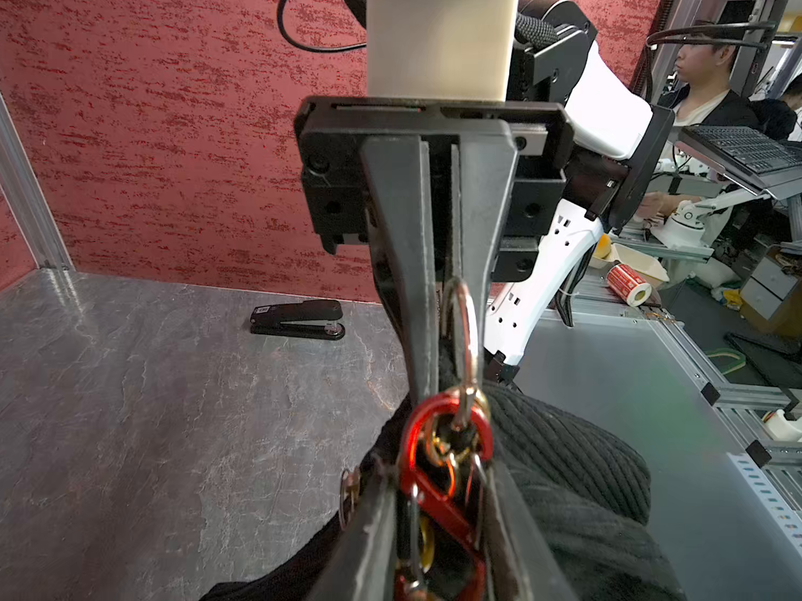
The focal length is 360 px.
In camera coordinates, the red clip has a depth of 8.2 cm.
